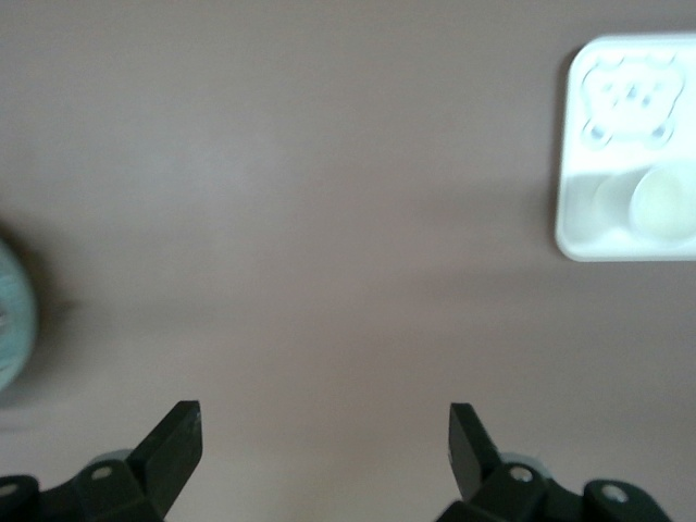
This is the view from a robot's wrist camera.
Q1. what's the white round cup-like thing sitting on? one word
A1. tray

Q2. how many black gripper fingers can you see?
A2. two of them

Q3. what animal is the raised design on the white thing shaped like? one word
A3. bear

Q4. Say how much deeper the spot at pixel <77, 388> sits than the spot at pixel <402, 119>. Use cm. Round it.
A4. 7 centimeters

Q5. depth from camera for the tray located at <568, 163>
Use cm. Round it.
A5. 44 centimeters

